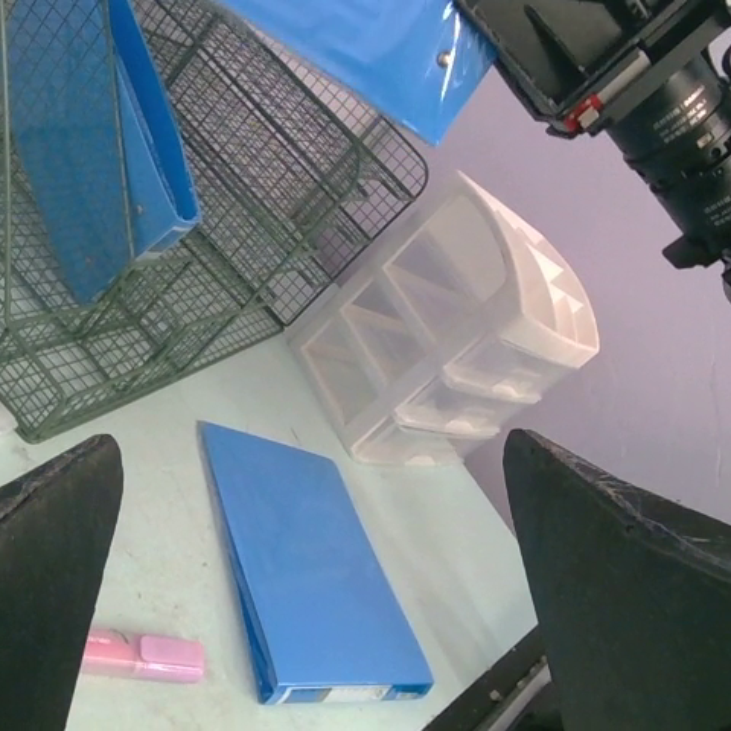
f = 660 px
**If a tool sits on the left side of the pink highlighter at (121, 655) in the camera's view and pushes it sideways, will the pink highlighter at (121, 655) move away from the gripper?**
No

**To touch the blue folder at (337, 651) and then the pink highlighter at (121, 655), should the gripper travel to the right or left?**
Left

